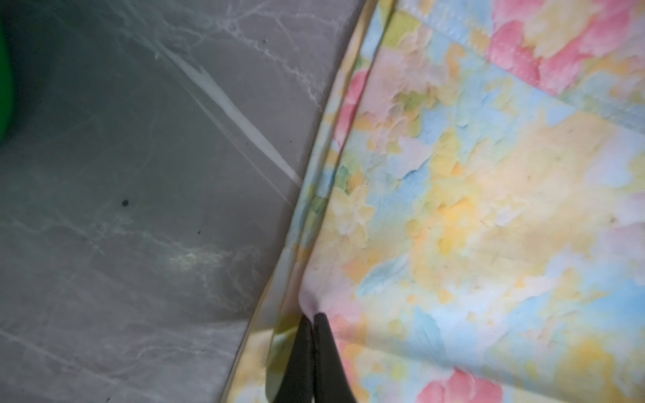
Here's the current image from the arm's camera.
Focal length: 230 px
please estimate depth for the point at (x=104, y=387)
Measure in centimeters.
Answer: 9.7 centimeters
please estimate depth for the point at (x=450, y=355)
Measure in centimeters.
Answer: 10.2 centimeters
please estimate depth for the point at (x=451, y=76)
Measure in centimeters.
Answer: 8.3 centimeters
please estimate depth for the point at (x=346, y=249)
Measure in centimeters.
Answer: 9.5 centimeters
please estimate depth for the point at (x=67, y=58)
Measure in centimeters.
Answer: 7.7 centimeters
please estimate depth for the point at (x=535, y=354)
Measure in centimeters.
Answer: 10.4 centimeters
